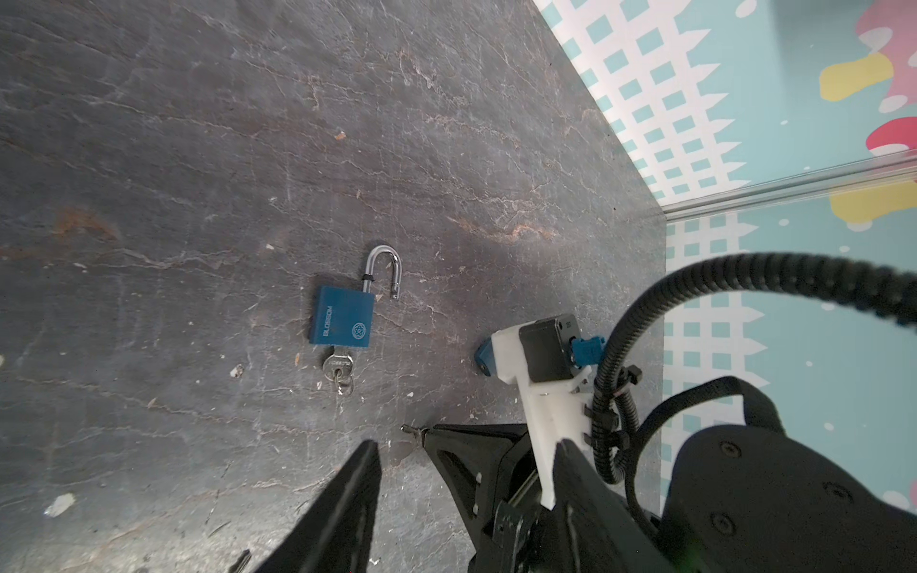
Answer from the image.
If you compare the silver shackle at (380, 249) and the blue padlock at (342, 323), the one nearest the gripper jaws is the blue padlock.
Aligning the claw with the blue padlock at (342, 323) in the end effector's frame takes 77 mm left and 30 mm down.
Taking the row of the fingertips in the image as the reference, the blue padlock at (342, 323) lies above it.
